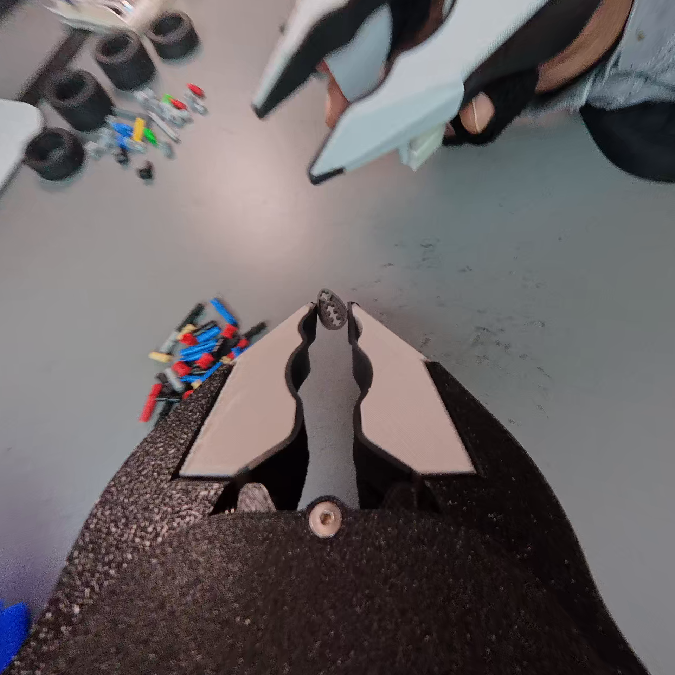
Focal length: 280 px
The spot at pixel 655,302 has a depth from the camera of seven inches.
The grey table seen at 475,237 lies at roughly eight inches from the camera.
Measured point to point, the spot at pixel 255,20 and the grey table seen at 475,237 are twelve inches apart.
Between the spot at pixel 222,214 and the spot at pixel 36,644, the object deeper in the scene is the spot at pixel 222,214.
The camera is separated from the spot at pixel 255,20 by eleven inches.
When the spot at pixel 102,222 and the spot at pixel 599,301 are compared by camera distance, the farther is the spot at pixel 102,222.
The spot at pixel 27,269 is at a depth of eight inches.
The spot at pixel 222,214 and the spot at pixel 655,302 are twelve inches apart.
